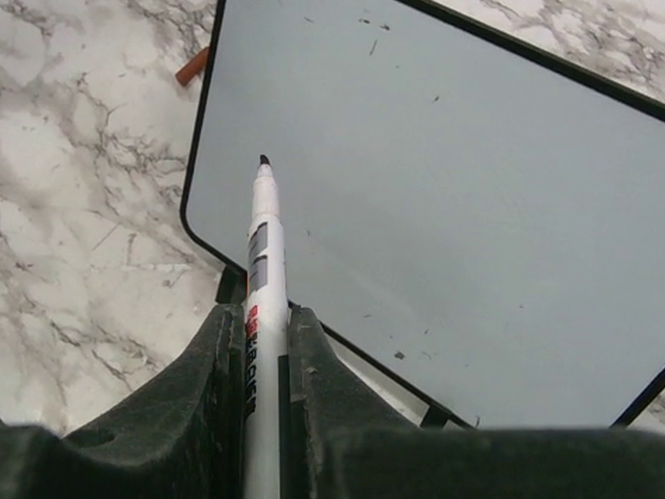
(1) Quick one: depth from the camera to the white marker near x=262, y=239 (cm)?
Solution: The camera is 16.2 centimeters from the white marker near x=262, y=239.
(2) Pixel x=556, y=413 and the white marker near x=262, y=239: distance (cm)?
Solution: approx 23.7 centimeters
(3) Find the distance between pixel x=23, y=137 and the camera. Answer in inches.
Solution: It's 19.6 inches away.
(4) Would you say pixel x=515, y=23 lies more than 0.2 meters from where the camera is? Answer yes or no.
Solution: Yes.
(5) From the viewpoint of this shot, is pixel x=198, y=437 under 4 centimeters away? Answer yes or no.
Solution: No.
